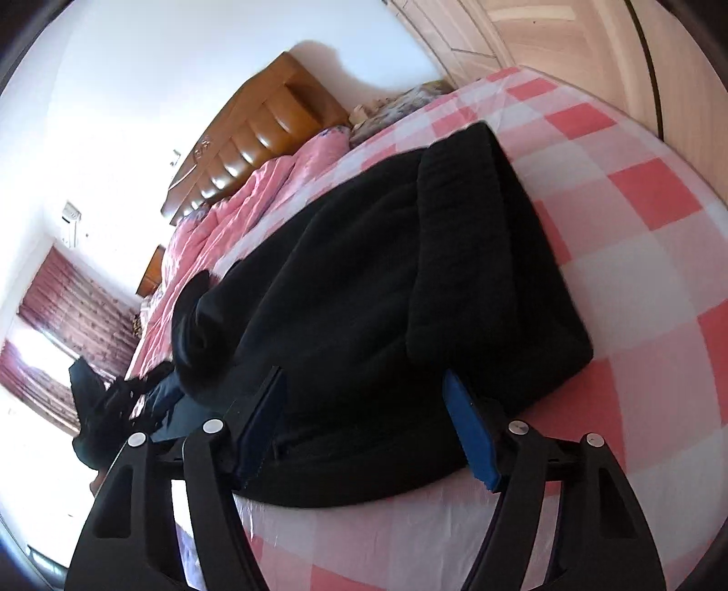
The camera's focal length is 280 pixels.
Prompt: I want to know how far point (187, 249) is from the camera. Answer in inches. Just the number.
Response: 52.5

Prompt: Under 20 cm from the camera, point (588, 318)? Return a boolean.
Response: True

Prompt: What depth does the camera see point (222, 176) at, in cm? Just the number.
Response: 162.1

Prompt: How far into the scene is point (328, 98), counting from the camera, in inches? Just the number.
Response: 51.2

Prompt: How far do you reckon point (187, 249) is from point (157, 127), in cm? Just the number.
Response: 118.0

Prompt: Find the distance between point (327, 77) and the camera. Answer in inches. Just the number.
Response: 48.2

